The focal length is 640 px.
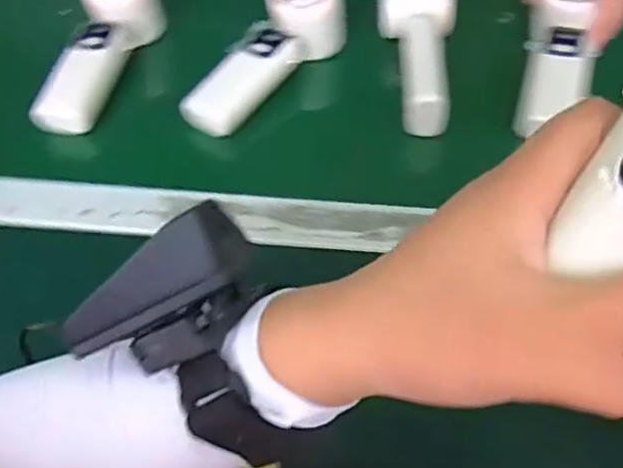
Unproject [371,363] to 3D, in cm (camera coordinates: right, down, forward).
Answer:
(2.0, 4.2, 20.7)

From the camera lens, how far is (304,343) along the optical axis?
0.217 metres

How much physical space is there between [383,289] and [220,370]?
65 millimetres

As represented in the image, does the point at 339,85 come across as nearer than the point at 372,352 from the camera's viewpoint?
No

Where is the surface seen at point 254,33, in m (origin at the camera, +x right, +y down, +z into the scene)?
(-0.046, -0.166, 0.539)

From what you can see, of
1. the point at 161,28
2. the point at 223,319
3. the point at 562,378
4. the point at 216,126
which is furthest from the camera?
the point at 161,28

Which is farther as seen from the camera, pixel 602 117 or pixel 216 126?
pixel 216 126

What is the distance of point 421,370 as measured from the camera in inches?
7.79

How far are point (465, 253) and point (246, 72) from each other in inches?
14.30

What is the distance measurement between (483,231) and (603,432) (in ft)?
1.013

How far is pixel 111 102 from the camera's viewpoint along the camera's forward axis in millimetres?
560

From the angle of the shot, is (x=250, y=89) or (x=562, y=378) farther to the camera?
(x=250, y=89)

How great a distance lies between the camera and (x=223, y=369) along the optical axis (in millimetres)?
226

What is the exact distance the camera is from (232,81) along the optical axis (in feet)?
1.682

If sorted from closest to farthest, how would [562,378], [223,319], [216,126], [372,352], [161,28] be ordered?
[562,378], [372,352], [223,319], [216,126], [161,28]

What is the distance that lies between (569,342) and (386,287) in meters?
0.058

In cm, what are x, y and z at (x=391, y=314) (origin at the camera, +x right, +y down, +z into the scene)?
(2.6, 2.6, 20.5)

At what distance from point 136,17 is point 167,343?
0.420 metres

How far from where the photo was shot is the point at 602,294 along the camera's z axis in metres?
0.178

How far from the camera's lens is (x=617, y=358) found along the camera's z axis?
180mm

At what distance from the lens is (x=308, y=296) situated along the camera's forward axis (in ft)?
0.749

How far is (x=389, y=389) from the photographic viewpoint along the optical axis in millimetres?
203

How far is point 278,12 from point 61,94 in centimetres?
18.5
